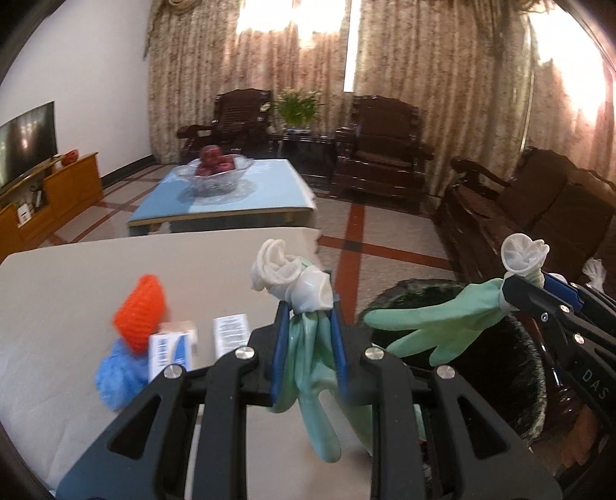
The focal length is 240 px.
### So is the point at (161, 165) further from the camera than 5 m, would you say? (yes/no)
No

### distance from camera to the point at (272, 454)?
0.17 m

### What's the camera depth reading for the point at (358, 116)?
2.09 m

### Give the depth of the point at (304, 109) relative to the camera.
1.84 m

